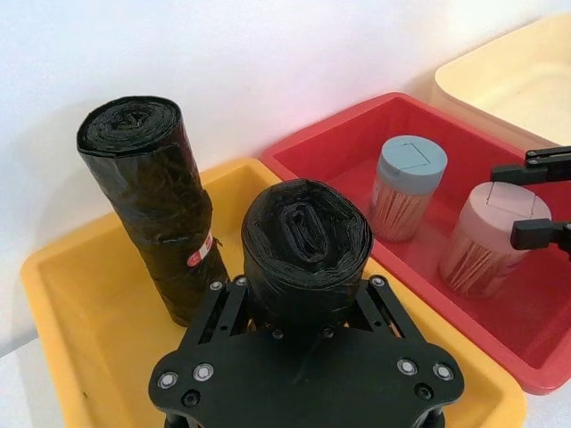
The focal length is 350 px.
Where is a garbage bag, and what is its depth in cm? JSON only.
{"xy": [309, 236], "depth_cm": 11.3}
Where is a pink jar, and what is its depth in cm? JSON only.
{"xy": [495, 236], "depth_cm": 22.9}
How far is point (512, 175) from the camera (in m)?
0.234
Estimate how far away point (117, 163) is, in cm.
14.5
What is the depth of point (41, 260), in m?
0.226
